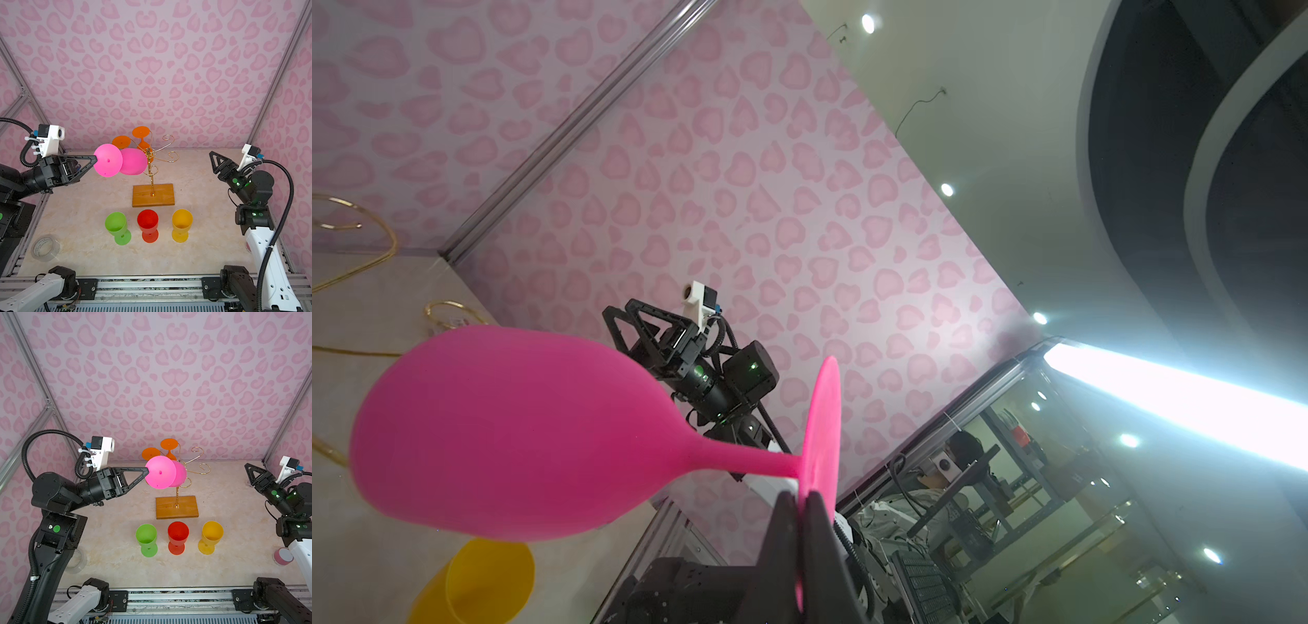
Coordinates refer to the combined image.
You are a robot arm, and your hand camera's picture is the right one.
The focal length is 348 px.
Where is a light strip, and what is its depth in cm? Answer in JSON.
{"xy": [1174, 398], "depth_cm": 45.7}
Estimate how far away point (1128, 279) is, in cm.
205.0
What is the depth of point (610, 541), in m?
0.660
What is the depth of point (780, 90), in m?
0.770
